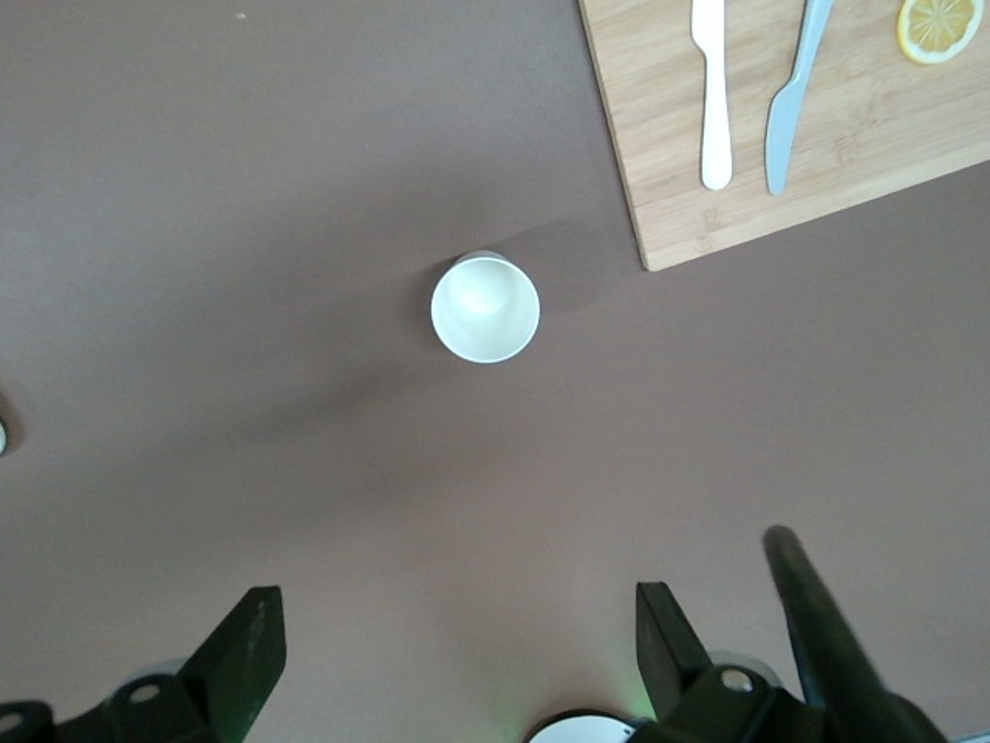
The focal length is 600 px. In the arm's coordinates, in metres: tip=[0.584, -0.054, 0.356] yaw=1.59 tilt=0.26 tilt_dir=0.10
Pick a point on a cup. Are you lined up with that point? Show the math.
Cup: at (486, 302)
Spot straight below the gripper: (469, 297)
Error right in the picture ≈ 0.014 m
Error up in the picture ≈ -0.004 m
Picture right, in the arm's axes = (cos(yaw), sin(yaw)) = (cos(1.59), sin(1.59)) = (-0.019, 1.000)
Picture up, in the arm's axes = (-sin(yaw), cos(yaw)) = (-1.000, -0.019)
Move = error right · picture right + error up · picture up = 0.014 · (-0.019, 1.000) + (-0.004) · (-1.000, -0.019) = (0.004, 0.014) m
Target = tip + move = (0.584, -0.054) + (0.004, 0.014) = (0.588, -0.040) m
Length of the move = √(0.004² + 0.014²) = 0.015 m
Lined up (within 0.02 m)? 0.015 < 0.02, so yes
